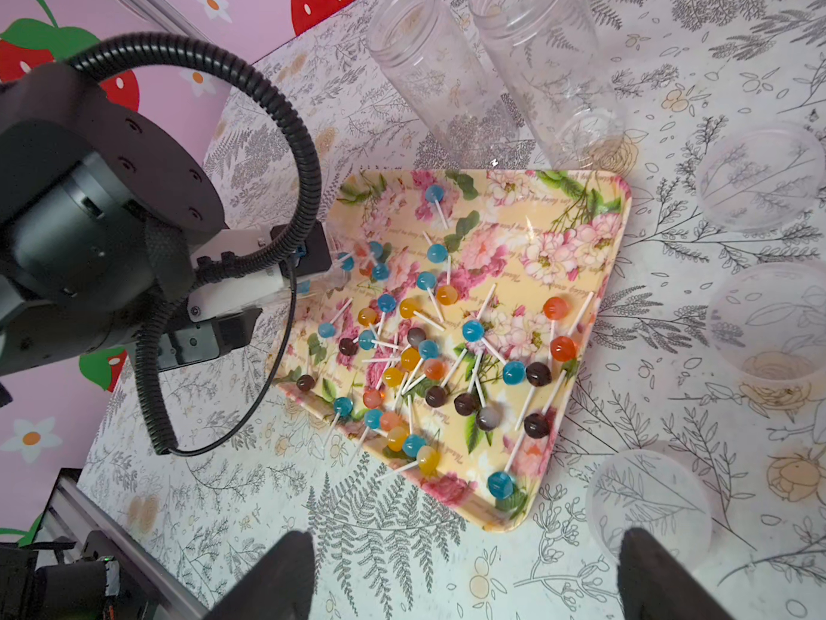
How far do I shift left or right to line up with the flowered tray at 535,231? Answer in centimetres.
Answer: 4.9 cm right
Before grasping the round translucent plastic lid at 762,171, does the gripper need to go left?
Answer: no
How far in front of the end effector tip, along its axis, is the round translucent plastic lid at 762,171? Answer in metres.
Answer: 0.170 m
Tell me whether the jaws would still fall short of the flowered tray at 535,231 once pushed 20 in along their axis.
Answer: no
